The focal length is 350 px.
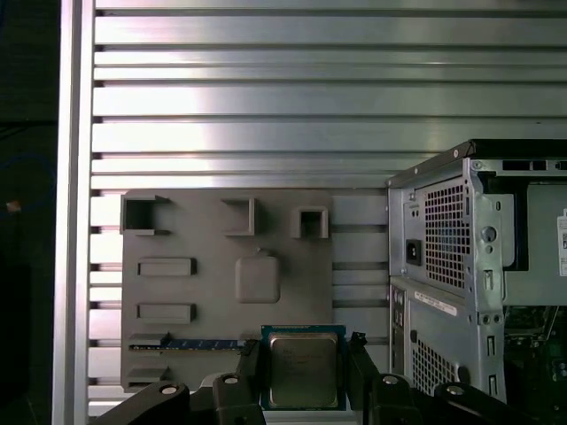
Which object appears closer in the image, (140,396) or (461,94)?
(140,396)

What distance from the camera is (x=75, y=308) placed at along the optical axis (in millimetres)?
371

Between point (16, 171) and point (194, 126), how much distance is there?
1.213 meters

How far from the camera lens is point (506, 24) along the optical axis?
1.264 feet

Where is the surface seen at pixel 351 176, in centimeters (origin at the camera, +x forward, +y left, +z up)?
(37.9, -7.4, 4.4)

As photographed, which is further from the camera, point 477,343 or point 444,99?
point 444,99

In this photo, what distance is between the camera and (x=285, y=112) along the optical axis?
0.381 meters

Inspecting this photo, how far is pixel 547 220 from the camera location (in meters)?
0.218

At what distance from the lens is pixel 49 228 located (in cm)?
122.9

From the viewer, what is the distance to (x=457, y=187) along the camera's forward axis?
253 mm

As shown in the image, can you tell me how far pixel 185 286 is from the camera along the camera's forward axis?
0.365m

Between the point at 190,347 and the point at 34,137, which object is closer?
the point at 190,347

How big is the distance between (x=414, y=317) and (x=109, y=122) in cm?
36.7

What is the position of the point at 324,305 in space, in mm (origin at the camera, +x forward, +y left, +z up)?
(367, -44, -92)

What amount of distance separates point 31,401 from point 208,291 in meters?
1.291

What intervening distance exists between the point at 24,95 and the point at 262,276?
1456 mm

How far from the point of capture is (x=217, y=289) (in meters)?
0.366
